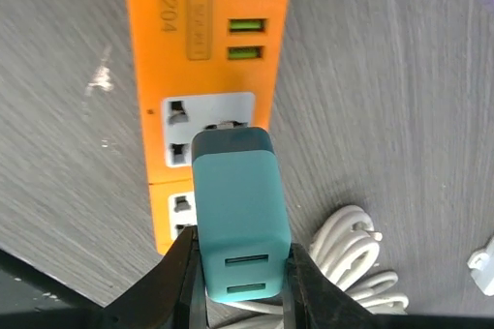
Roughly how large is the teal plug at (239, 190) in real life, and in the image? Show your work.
Real size ≈ 5.5 cm
Endpoints: (233, 128), (251, 299)
Apparent size = √((251 - 233)² + (299 - 128)²) = 172 px
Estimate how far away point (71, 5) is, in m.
0.142
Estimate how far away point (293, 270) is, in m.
0.118
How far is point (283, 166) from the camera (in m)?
0.234
